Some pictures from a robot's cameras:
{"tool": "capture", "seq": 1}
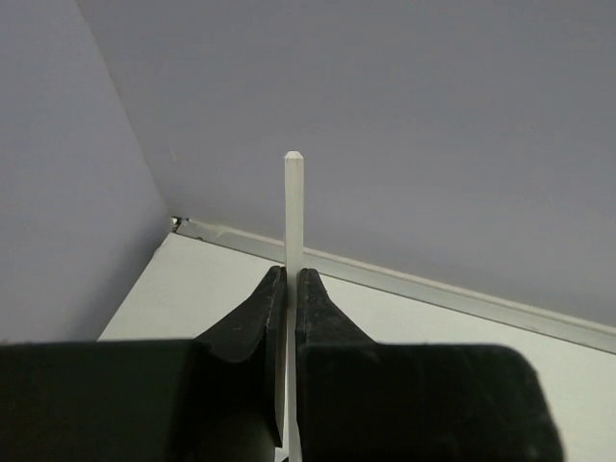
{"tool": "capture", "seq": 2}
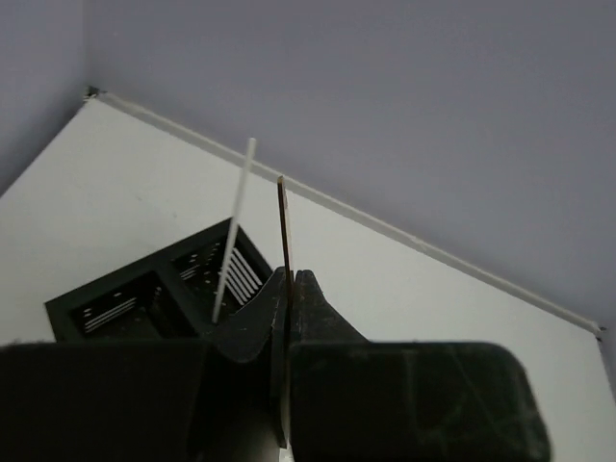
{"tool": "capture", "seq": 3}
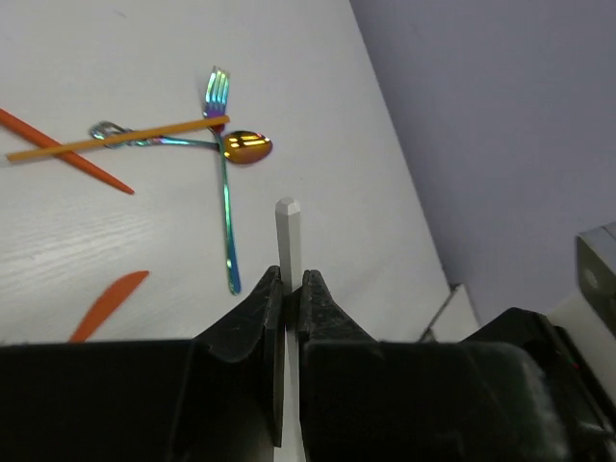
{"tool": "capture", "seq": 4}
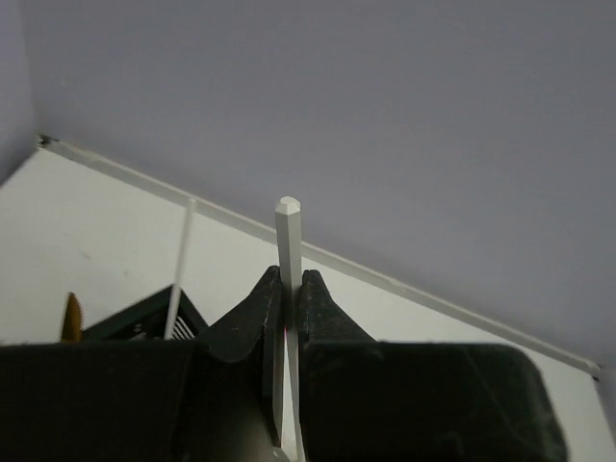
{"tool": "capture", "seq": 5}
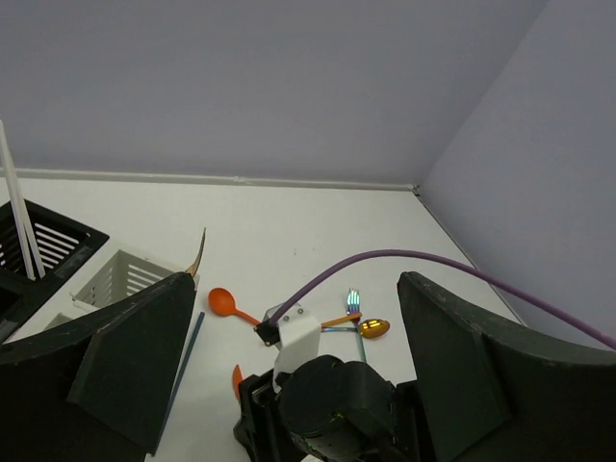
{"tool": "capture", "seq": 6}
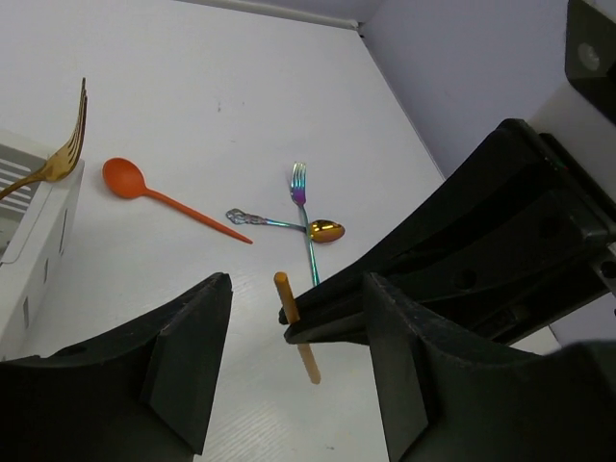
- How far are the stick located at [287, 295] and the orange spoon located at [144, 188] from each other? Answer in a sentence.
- Measured point to point, the stick located at [287, 295] and the orange spoon located at [144, 188] are 30.3 centimetres apart.
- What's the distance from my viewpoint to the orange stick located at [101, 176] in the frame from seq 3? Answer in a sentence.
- The distance between the lens and the orange stick located at [101, 176] in the frame from seq 3 is 26.3 centimetres.
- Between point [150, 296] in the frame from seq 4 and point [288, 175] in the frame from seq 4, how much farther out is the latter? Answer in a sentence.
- From the camera, point [288, 175] in the frame from seq 4 is more distant than point [150, 296] in the frame from seq 4 by 20.6 centimetres.
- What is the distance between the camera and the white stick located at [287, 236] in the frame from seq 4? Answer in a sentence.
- From where the picture was taken, the white stick located at [287, 236] in the frame from seq 4 is about 11.3 centimetres away.
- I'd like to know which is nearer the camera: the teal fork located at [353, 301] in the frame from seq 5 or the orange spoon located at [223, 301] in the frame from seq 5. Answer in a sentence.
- Of the two, the teal fork located at [353, 301] in the frame from seq 5 and the orange spoon located at [223, 301] in the frame from seq 5, the one nearest the camera is the orange spoon.
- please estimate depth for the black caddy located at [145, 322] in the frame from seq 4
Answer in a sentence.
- The estimated depth of the black caddy located at [145, 322] in the frame from seq 4 from the camera is 34.6 centimetres.
